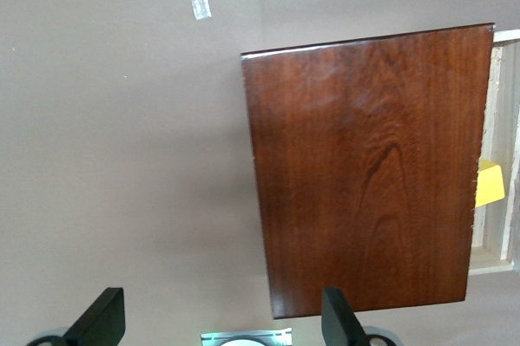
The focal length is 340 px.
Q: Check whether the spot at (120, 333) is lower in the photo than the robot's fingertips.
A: Yes
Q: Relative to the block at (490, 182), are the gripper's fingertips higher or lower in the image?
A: Lower
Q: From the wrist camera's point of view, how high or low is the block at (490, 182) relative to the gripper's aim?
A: Up by 20 millimeters
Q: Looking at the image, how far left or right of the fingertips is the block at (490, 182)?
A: Right by 328 millimeters
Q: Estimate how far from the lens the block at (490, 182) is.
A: ~433 millimeters
